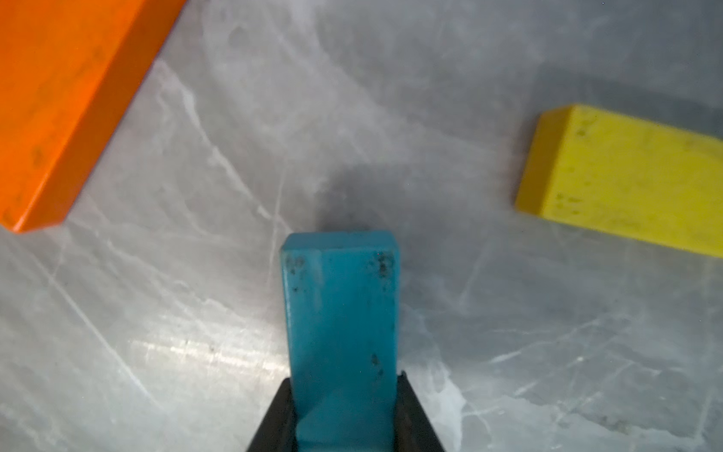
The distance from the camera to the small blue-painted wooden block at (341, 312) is 7.4 centimeters.
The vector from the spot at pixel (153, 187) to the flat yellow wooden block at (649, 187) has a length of 14.6 centimeters.
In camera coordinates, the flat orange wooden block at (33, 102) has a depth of 7.1 centimeters.
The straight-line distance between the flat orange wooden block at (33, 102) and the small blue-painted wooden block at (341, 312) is 9.4 centimeters.
